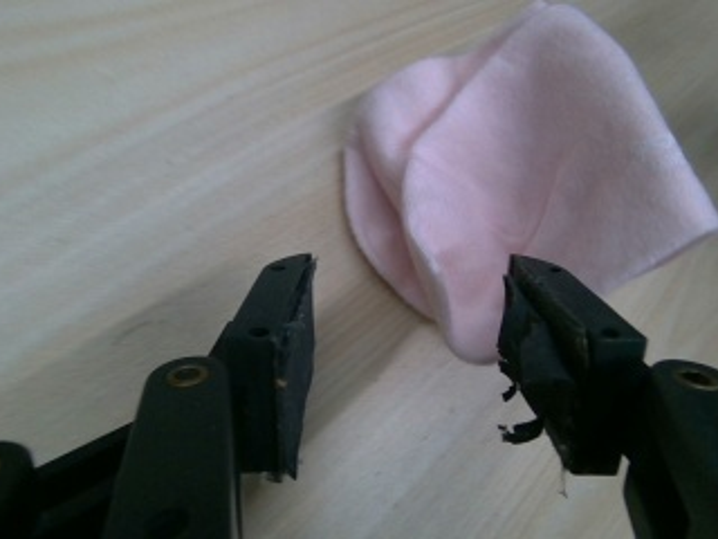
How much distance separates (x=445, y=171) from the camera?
131 millimetres

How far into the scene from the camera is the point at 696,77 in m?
0.265

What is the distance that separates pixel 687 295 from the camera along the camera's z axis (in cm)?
19.9

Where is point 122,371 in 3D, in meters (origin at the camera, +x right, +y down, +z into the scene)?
(-0.053, 0.023, 0.109)

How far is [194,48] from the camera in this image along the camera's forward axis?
14.3 cm

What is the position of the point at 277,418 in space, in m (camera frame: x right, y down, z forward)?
(-0.012, 0.022, 0.073)

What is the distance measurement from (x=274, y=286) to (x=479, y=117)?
0.268 ft

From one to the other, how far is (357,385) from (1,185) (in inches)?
3.82

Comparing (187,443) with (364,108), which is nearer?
(187,443)

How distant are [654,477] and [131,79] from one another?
0.476 feet

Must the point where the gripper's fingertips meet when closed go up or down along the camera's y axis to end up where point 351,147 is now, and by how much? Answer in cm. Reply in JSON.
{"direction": "up", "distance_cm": 4.6}

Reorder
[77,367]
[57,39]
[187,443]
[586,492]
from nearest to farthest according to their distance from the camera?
[187,443] → [77,367] → [57,39] → [586,492]

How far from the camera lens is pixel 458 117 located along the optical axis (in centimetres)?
13.5

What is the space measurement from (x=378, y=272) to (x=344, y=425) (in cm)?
4.4

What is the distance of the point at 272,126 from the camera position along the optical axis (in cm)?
14.5

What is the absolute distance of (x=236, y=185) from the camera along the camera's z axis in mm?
134

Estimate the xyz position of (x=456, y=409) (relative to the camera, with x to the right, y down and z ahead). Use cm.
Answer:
(2.8, 4.0, 13.9)

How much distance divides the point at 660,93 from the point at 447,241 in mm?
197

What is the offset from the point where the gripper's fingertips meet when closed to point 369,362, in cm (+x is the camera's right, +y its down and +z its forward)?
(-0.9, 1.8, 2.0)

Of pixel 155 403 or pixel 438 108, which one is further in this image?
pixel 438 108

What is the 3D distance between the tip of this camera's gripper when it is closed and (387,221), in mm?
38

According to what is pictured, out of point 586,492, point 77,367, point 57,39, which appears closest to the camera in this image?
point 77,367

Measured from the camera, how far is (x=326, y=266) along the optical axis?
137mm

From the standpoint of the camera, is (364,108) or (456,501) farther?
(364,108)

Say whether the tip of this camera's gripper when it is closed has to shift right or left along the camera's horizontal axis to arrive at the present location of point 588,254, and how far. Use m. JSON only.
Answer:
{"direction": "right", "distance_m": 0.043}

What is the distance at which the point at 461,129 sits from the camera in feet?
0.442

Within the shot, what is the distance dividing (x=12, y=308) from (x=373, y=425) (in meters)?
0.088
